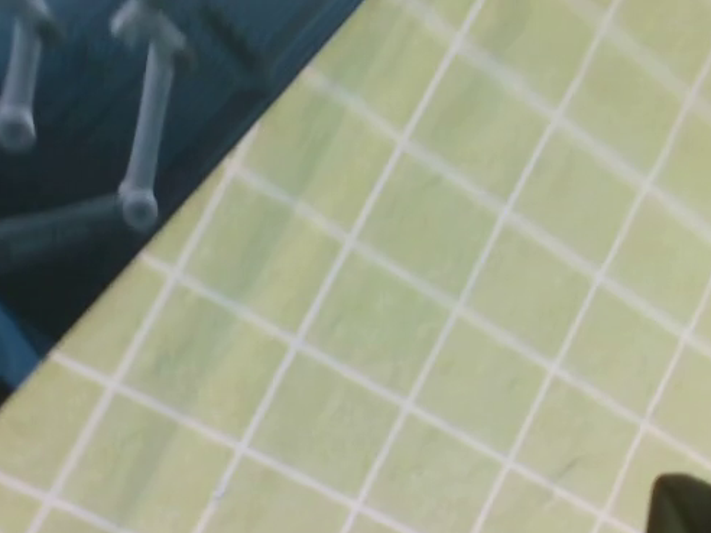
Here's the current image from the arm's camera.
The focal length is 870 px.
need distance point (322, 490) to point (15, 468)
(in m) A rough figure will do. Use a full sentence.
The distance of point (322, 490) from point (15, 468) is about 0.10 m.
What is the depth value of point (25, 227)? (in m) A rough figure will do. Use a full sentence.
In this image, the depth of point (25, 227) is roughly 0.27 m.
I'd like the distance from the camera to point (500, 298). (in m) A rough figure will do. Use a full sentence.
The distance from the camera to point (500, 298) is 0.33 m.
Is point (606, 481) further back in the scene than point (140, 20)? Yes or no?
yes
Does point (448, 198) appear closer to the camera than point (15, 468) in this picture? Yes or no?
no
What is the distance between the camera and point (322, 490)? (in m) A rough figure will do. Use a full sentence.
Point (322, 490) appears at a camera distance of 0.30 m.
